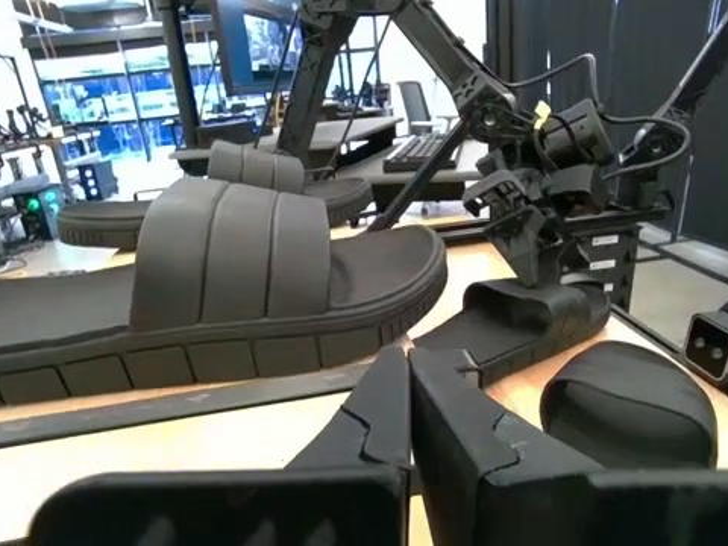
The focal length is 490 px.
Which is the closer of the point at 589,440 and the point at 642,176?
the point at 589,440

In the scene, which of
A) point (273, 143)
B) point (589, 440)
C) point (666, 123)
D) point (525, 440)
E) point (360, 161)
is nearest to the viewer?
point (525, 440)

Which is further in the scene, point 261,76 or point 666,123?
point 261,76

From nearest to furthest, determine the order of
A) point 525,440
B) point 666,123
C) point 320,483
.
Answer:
point 320,483
point 525,440
point 666,123

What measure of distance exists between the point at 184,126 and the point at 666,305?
221.7 centimetres

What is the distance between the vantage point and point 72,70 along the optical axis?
4.44 meters

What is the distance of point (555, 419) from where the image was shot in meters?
0.34

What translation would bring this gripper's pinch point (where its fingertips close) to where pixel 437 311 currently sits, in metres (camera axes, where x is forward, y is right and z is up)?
(0.485, 0.079, -0.027)

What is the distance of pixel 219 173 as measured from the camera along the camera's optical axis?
1.437ft

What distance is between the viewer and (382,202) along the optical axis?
1.09 m

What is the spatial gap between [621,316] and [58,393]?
0.53 meters

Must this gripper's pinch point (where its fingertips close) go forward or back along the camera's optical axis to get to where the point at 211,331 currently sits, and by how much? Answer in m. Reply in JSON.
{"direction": "forward", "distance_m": 0.091}

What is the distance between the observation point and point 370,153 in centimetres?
135.8

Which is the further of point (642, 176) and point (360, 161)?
point (360, 161)

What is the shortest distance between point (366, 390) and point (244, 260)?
0.443ft

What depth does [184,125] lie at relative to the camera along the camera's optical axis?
126.2cm

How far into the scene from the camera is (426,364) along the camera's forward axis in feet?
0.31

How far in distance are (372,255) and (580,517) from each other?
0.760 ft

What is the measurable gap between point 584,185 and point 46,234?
496.2 cm

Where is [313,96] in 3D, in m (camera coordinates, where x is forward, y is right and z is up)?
(0.650, -0.067, 0.233)

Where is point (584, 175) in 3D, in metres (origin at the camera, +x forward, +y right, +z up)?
(0.508, 0.228, 0.101)

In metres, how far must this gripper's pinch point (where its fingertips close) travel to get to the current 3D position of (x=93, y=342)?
0.15

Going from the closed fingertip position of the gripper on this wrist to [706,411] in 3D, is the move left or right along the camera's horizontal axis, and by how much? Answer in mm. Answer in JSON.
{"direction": "right", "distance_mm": 205}

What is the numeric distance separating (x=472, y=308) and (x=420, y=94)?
3732 mm

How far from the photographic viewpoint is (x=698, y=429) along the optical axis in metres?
0.29

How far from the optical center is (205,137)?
1.25 metres

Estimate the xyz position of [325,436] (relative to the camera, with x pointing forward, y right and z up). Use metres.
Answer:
(0.065, -0.005, -0.022)
